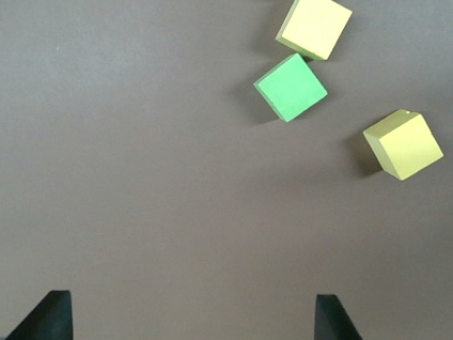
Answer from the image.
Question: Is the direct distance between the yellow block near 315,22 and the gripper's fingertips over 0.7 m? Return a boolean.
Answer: false

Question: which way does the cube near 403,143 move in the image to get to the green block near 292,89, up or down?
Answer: up

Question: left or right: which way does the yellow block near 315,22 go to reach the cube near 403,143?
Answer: right

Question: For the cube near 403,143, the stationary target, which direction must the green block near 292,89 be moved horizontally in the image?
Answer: right

